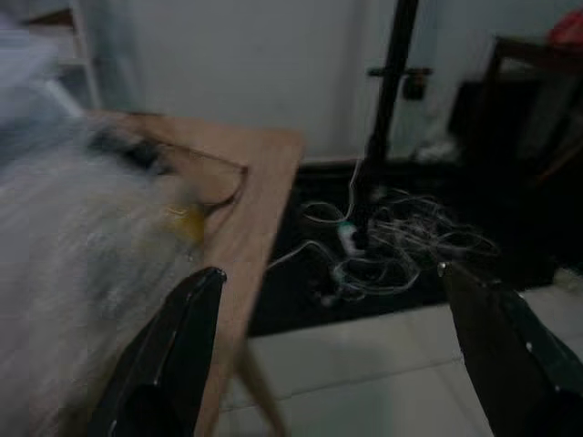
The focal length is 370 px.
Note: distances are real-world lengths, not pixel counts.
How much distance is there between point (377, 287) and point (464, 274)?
3.703 ft

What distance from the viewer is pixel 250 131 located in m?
0.514

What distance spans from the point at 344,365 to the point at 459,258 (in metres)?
0.633

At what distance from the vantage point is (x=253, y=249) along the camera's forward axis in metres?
0.316

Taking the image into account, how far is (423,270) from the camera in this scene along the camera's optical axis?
126.0cm

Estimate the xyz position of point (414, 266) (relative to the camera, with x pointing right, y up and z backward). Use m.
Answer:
(0.413, -0.163, -1.273)

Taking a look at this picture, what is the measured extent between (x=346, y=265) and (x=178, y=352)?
1.195m

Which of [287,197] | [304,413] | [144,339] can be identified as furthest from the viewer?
[304,413]

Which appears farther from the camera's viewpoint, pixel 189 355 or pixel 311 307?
pixel 311 307

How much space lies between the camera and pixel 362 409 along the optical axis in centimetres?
88.0

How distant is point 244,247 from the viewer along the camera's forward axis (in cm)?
31.8

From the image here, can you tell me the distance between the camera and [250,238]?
326mm

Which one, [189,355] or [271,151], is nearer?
[189,355]

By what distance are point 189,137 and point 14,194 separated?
0.316 metres

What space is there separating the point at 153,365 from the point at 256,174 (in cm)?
35.8

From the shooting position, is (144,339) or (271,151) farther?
(271,151)

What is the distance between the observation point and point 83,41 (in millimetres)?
1105

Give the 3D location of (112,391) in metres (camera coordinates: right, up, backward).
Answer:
(-0.033, -0.031, -0.067)

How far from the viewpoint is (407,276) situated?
4.054 ft

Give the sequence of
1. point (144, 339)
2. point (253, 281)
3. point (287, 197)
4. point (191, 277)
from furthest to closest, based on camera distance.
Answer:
point (287, 197) → point (253, 281) → point (191, 277) → point (144, 339)

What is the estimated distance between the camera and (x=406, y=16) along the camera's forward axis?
1.300m

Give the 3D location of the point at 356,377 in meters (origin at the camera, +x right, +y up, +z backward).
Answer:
(0.160, -0.404, -0.942)

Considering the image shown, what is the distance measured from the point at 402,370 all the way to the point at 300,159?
2.418ft
